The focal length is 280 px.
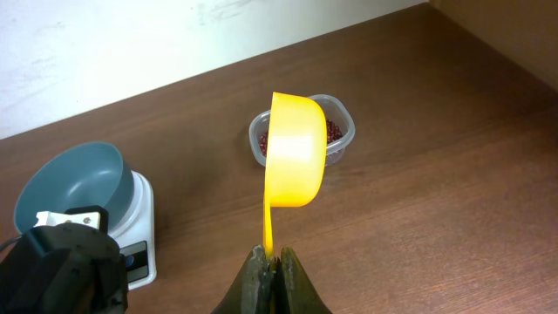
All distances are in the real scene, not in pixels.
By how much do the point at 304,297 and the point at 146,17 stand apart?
26.70 inches

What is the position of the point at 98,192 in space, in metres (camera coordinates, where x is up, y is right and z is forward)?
(-0.061, -0.307, 0.486)

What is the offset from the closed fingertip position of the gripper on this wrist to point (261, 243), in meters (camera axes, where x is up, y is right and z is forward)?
(-0.095, -0.022, 0.330)

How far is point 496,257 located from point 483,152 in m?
0.171

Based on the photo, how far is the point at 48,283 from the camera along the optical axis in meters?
0.218

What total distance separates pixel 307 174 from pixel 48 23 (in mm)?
683

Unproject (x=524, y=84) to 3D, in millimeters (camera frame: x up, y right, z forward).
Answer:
(134, 456, 516)

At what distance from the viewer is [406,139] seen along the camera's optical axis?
0.488 meters

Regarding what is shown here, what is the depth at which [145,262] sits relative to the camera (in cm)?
42.0

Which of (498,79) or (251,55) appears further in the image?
(251,55)

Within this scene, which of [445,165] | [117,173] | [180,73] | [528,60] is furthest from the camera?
[180,73]

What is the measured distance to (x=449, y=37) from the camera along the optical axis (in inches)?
24.88

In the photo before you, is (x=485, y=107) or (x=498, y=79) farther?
(x=498, y=79)

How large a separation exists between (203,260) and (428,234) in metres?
0.325

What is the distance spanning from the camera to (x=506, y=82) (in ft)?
1.726

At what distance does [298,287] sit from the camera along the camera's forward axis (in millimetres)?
65

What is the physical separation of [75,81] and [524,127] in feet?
2.954

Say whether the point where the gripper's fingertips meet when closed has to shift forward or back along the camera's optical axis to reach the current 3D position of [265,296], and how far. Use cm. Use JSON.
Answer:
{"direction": "back", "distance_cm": 2.2}

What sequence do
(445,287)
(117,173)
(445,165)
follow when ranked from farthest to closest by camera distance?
(117,173) > (445,165) > (445,287)

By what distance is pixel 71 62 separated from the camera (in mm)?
614

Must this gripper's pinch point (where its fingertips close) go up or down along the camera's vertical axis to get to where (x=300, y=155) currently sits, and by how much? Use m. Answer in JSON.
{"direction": "up", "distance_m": 0.035}

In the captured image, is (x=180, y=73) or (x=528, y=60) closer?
(x=528, y=60)

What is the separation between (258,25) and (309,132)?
61.8 centimetres

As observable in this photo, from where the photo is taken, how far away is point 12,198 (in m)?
0.574

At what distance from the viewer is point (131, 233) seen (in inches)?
17.61

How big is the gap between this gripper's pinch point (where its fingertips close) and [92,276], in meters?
0.223

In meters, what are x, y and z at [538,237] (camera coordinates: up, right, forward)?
(-0.104, 0.338, 0.363)
